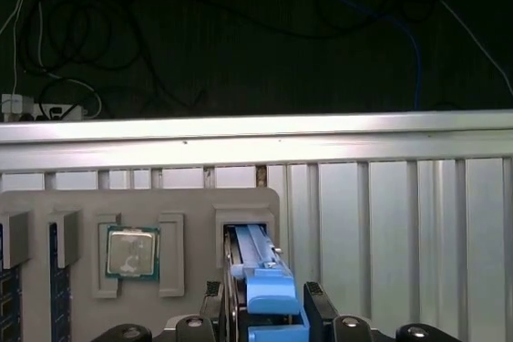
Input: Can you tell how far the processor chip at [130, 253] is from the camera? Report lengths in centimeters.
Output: approximately 25.3 centimeters
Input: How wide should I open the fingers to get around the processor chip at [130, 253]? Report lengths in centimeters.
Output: approximately 3.6 centimeters
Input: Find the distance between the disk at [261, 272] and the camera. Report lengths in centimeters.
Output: approximately 13.9 centimeters
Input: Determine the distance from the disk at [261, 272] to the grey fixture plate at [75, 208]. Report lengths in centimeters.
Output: approximately 18.0 centimeters
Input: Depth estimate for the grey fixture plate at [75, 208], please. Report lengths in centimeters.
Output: approximately 26.2 centimeters
